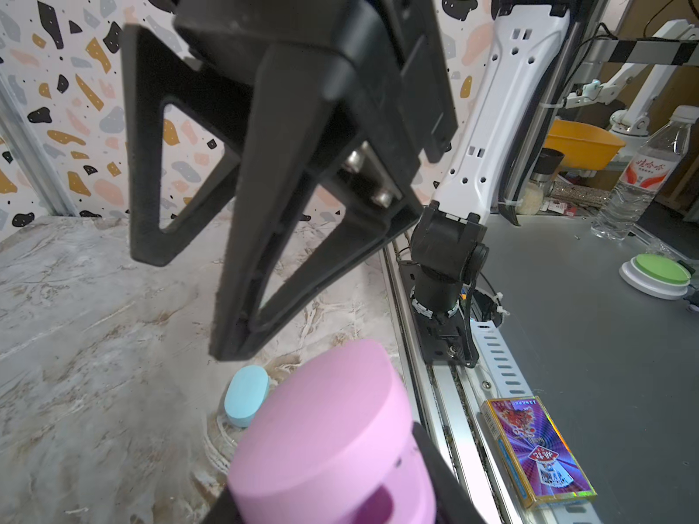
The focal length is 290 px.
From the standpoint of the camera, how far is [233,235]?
7.7 cm

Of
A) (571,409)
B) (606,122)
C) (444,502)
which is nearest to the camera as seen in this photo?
(444,502)

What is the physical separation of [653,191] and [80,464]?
93.2 cm

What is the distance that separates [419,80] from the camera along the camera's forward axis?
0.260 ft

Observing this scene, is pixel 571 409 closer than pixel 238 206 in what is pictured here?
No

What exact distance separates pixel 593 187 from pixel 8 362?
1202 mm

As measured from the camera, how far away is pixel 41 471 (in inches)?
10.13

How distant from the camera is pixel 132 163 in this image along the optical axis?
4.09 inches

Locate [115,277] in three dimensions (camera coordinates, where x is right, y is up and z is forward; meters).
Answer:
(-0.385, -0.025, 0.468)

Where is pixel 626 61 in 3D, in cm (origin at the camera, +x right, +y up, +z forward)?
(48.5, 32.8, 54.1)

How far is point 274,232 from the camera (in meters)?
0.077

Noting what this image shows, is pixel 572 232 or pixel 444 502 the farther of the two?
pixel 572 232

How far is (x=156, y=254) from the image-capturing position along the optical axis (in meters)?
0.122

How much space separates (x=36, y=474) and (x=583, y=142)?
41.50 inches

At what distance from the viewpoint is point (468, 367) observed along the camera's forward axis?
0.378 metres

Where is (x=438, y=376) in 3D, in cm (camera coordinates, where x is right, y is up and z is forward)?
(11.2, -13.6, 36.7)

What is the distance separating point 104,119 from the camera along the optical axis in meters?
0.571

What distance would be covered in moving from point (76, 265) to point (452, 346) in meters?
0.622

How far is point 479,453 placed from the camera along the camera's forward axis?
0.301 metres

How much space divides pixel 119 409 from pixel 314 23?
398mm

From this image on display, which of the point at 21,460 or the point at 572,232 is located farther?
the point at 572,232

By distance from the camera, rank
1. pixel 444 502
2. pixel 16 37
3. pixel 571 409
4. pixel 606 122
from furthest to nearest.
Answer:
pixel 606 122, pixel 16 37, pixel 571 409, pixel 444 502

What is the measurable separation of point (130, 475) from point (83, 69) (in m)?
0.637
